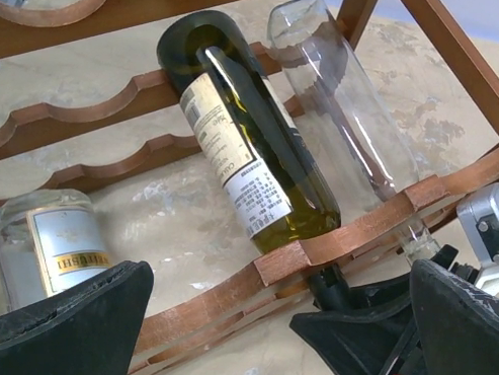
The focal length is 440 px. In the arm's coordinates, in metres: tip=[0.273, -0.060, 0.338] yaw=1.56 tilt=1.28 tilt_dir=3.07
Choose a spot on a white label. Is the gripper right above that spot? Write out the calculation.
White label: at (63, 227)
Where the gripper would land: (224, 357)
Gap right in the picture ≈ -0.149 m
Gap up in the picture ≈ 0.093 m
Picture right, in the arm's axes = (cos(yaw), sin(yaw)) = (cos(1.56), sin(1.56)) = (0.011, 1.000)
Picture up, in the arm's axes = (-sin(yaw), cos(yaw)) = (-1.000, 0.011)
Move = gap right · picture right + gap up · picture up = -0.149 · (0.011, 1.000) + 0.093 · (-1.000, 0.011) = (-0.095, -0.148) m
New position = tip + move = (0.273, -0.060) + (-0.095, -0.148) = (0.178, -0.208) m
Length of the move = √((-0.095)² + (-0.148)²) = 0.176 m
Lined up (within 0.02 m)? 0.176 ≥ 0.02, so no
